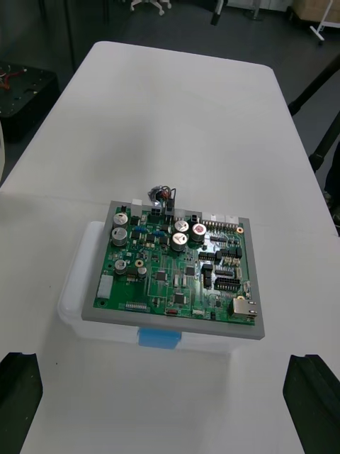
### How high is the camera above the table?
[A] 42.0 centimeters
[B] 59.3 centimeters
A

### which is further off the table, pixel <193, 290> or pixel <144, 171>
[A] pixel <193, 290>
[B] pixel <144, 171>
A

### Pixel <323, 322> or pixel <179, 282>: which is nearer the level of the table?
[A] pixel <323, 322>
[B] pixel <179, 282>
A

